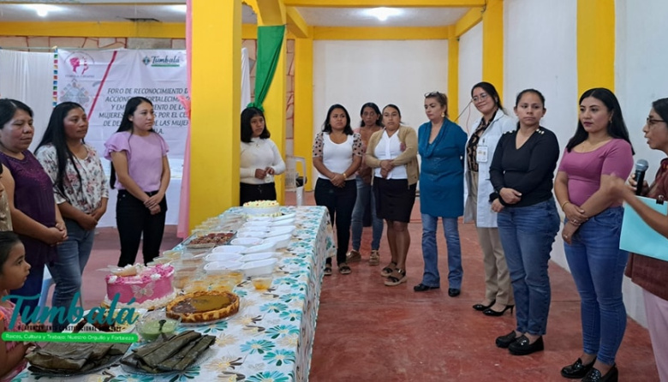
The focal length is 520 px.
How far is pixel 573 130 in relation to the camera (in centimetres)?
407

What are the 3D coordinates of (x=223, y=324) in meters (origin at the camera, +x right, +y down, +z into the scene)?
(-0.28, 0.34, 1.35)

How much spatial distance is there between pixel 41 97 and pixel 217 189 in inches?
129

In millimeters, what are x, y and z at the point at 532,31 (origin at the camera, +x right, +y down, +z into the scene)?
(1963, -1582, 5172)

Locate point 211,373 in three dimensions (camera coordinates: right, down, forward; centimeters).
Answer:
(-26, 38, 110)

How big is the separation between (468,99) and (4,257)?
790 centimetres

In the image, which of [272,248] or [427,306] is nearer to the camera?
[272,248]

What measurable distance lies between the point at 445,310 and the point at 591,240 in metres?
1.32

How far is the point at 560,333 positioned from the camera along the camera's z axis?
115 inches

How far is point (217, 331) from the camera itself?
1311 mm

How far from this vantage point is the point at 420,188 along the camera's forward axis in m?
3.61

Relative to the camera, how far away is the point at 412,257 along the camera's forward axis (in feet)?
15.7

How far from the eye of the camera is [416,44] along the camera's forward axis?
9227 millimetres

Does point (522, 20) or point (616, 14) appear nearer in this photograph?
point (616, 14)

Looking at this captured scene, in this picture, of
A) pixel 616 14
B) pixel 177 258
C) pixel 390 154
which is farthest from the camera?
pixel 390 154

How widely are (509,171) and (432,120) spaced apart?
1.05 metres

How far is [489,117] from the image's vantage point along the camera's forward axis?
10.3ft

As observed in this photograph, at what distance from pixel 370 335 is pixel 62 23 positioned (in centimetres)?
866

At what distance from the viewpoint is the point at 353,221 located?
4680 millimetres

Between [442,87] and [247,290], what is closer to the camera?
[247,290]

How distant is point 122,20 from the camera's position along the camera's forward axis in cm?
898

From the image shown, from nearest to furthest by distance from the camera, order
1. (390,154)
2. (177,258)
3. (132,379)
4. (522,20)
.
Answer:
(132,379)
(177,258)
(390,154)
(522,20)

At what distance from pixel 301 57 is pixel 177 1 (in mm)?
2586
